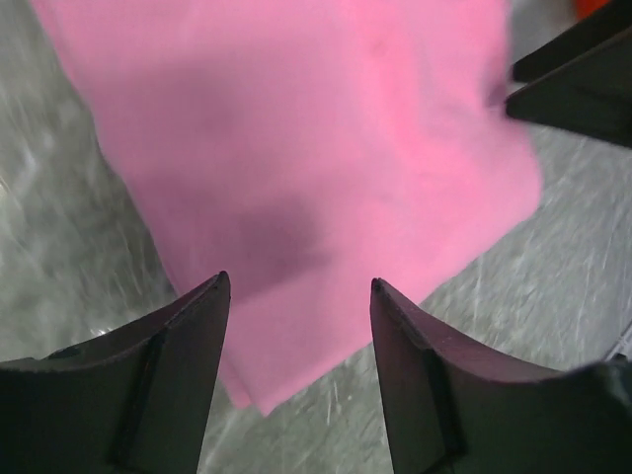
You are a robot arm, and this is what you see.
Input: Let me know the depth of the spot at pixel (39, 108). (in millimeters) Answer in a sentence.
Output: In this image, the depth of the spot at pixel (39, 108) is roughly 148 mm.
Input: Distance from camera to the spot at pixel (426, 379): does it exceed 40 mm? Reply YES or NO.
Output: YES
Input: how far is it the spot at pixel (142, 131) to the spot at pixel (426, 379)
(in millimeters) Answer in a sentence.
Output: Measured point to point, the spot at pixel (142, 131) and the spot at pixel (426, 379) are 149 mm apart.
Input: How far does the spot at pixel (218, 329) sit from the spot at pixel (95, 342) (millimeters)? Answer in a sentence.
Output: The vector from the spot at pixel (95, 342) to the spot at pixel (218, 329) has a length of 53 mm.
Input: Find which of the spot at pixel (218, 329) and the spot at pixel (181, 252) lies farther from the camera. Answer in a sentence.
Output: For the spot at pixel (218, 329) versus the spot at pixel (181, 252), the deeper object is the spot at pixel (181, 252).
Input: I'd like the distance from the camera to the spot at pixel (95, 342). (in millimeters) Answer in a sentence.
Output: The spot at pixel (95, 342) has a depth from the camera of 83 mm.
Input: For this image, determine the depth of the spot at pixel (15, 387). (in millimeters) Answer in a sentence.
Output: The camera sees the spot at pixel (15, 387) at a depth of 46 mm.
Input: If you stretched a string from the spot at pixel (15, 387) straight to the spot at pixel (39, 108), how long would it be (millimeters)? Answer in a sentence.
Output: Going straight from the spot at pixel (15, 387) to the spot at pixel (39, 108) covers 142 mm.
